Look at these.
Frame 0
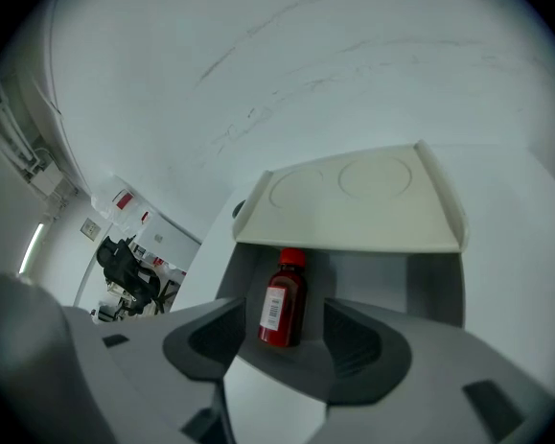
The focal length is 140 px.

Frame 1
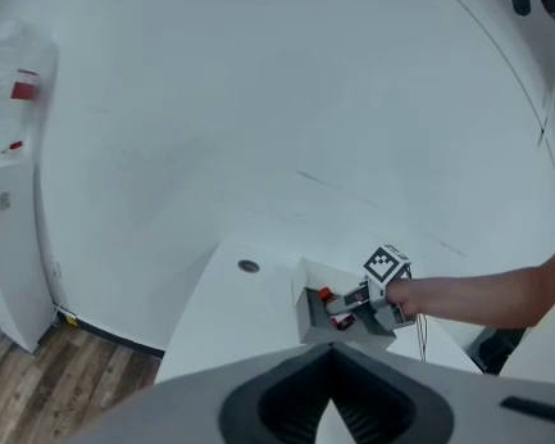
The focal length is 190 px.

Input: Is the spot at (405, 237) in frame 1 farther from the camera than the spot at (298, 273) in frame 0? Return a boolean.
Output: True
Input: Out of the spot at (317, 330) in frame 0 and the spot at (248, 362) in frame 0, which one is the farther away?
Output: The spot at (317, 330) in frame 0
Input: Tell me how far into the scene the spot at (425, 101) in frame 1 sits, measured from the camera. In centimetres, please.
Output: Roughly 52.0 cm
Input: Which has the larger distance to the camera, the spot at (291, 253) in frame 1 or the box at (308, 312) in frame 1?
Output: The spot at (291, 253) in frame 1
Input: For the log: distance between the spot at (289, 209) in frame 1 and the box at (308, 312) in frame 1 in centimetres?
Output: Roughly 35.4 cm
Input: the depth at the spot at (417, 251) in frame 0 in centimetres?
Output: Roughly 7.8 cm
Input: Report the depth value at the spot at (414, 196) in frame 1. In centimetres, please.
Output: Roughly 62.6 cm
